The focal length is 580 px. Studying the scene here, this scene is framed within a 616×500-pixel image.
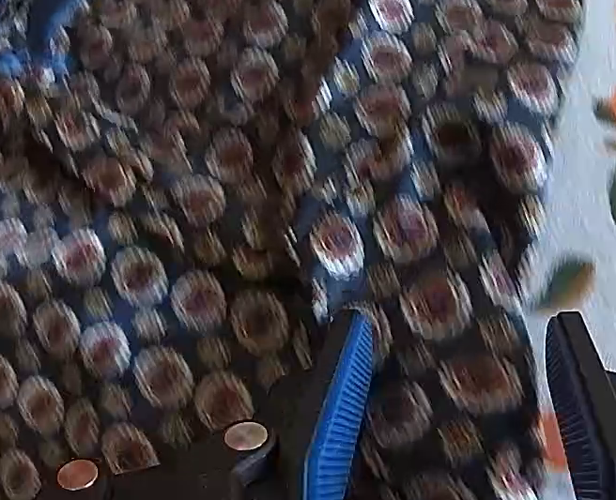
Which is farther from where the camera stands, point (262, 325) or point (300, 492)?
point (262, 325)

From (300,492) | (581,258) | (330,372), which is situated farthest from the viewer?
(581,258)

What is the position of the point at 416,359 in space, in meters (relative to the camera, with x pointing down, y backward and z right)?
(0.022, -0.114, 0.021)

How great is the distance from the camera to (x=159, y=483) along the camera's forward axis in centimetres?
7.9

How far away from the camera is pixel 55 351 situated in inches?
5.31

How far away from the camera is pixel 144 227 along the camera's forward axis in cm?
14.5

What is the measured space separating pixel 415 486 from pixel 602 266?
6.3cm

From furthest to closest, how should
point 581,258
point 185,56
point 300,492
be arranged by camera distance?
point 185,56, point 581,258, point 300,492

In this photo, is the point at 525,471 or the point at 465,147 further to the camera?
the point at 465,147

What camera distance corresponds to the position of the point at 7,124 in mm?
176

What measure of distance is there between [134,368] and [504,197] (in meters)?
0.094

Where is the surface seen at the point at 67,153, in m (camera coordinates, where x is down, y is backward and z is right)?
(-0.025, -0.160, -0.072)

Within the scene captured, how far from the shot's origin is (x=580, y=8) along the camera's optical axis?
0.149m

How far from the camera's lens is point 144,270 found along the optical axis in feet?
0.462

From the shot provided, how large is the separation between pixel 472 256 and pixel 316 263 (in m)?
0.034

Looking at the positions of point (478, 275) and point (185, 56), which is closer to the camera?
point (478, 275)

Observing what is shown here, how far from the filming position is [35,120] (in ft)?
0.556

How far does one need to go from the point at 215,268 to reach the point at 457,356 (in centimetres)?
6.0

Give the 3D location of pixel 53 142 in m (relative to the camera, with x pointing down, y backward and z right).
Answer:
(-0.029, -0.163, -0.079)

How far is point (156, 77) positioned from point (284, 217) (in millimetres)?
74

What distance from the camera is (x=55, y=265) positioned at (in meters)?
0.144

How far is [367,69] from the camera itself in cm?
15.0

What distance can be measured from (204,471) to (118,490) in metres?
0.015
